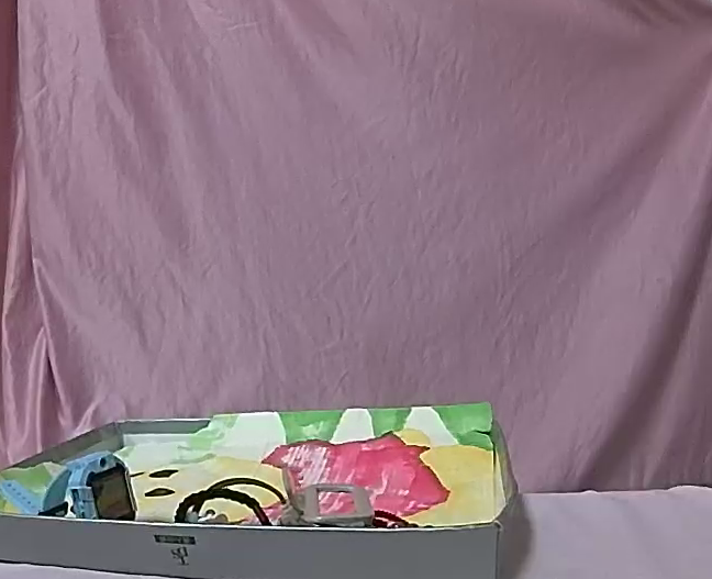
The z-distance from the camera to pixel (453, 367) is 115.7 centimetres.
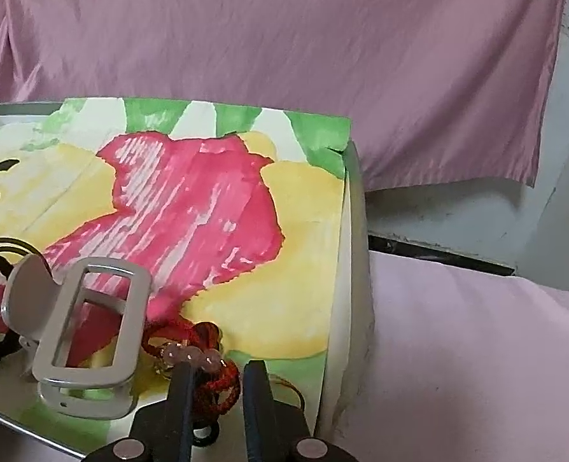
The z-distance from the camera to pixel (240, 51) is 80.8 centimetres.
